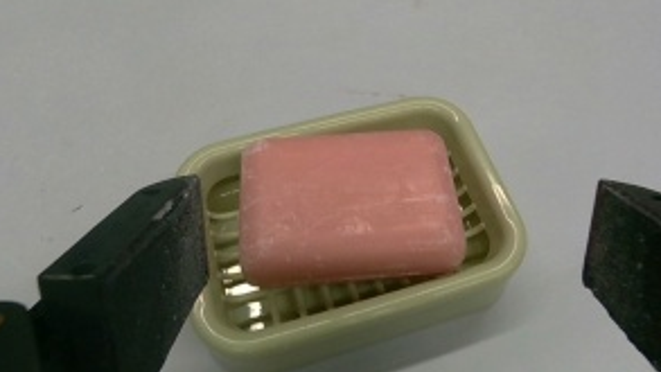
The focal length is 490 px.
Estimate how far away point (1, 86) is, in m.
0.247
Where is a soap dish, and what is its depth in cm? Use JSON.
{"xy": [269, 330], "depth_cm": 16.0}
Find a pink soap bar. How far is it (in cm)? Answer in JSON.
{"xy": [348, 195], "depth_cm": 17.0}
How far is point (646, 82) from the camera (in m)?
0.257
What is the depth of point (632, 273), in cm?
8.2
